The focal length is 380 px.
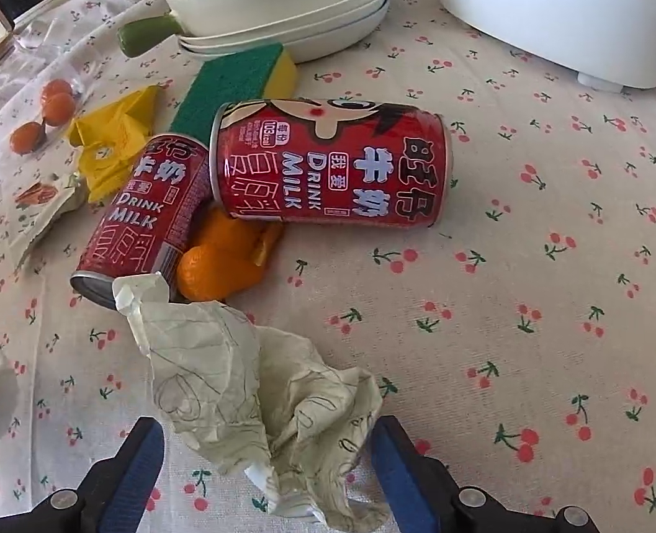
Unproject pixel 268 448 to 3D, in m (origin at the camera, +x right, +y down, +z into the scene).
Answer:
(-0.015, 0.049, 0.094)

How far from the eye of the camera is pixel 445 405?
0.407ft

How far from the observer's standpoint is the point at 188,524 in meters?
0.120

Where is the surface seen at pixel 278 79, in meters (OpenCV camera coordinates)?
(-0.025, -0.112, 0.207)

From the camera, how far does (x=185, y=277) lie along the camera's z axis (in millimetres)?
142

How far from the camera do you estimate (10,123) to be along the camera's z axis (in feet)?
1.158

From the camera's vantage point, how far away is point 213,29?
218mm

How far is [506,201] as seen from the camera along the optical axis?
6.51 inches

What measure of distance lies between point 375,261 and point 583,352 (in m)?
0.095

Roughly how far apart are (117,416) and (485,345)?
0.535 feet

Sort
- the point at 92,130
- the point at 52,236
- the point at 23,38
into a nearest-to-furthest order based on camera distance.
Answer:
the point at 52,236 → the point at 92,130 → the point at 23,38

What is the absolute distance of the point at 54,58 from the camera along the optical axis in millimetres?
329

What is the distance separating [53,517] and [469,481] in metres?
0.123

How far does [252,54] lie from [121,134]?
0.364 feet

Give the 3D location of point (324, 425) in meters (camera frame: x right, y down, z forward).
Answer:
(0.000, 0.043, 0.098)

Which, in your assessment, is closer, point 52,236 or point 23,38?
point 52,236

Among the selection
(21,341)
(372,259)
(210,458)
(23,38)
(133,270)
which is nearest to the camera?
(210,458)

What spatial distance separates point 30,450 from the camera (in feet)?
0.473

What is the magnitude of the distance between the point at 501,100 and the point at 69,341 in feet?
0.958

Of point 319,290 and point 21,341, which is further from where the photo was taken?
point 21,341

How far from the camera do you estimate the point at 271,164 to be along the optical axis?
12.9 cm

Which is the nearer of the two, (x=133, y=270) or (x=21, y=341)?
(x=133, y=270)

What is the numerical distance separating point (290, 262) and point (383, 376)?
6.5 centimetres
